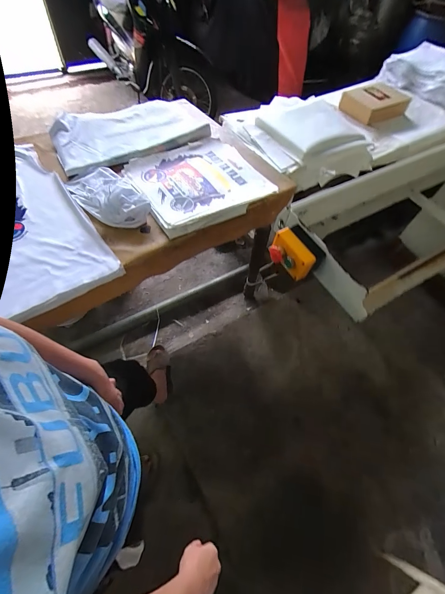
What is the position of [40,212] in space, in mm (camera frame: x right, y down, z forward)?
(-554, -257, 867)

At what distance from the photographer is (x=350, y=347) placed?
4.724 ft

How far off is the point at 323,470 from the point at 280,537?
30.1 cm

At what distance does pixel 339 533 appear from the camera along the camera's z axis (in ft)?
3.398

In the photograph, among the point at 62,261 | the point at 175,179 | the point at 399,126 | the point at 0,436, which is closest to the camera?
the point at 0,436

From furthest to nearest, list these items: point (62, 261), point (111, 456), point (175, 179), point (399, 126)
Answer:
point (399, 126), point (175, 179), point (62, 261), point (111, 456)

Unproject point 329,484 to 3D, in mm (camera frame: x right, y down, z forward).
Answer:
(419, 732, 1116)

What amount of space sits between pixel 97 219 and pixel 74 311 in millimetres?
285

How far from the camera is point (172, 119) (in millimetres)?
1190

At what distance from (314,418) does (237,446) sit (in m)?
0.358

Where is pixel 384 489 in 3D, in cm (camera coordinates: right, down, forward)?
(62.7, 74.5, 110.7)

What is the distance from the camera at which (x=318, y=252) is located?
694mm

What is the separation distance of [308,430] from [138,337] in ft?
2.964

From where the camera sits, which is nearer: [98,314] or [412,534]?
[412,534]

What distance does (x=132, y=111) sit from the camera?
117.1 cm

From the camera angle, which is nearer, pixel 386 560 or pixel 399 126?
pixel 386 560

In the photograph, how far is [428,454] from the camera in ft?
3.906

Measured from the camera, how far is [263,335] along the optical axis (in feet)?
4.620

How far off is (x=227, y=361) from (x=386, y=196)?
91.7 centimetres

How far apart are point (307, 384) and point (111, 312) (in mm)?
1086

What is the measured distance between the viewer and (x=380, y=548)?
1002 millimetres

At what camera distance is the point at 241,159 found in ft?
3.388

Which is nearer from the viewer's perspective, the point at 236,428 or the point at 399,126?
the point at 236,428
